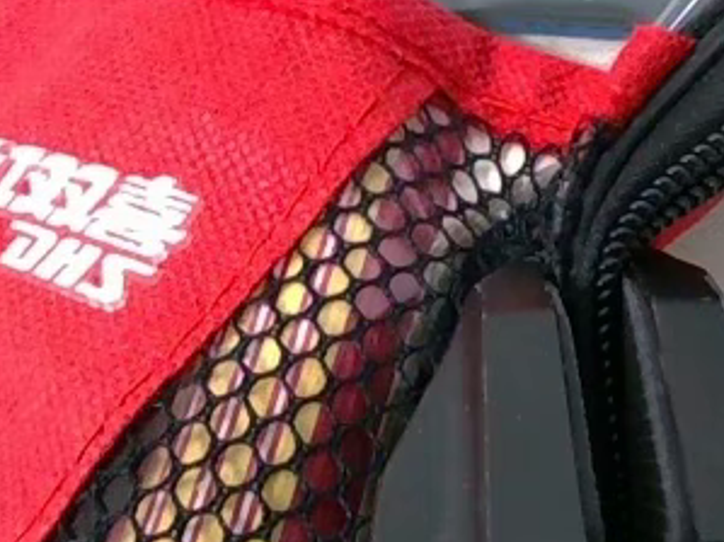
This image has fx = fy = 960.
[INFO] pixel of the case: (139, 250)
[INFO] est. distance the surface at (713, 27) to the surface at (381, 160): 3.6 centimeters
